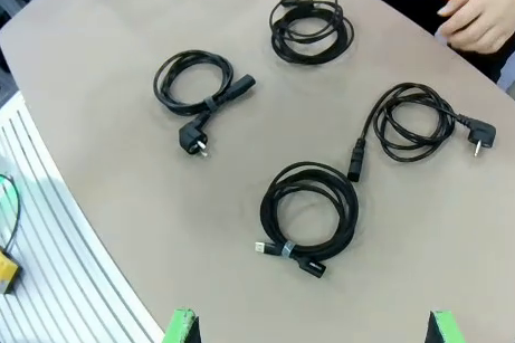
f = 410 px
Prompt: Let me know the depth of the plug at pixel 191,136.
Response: about 54.5 centimetres

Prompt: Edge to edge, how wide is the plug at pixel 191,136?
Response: about 4.0 centimetres

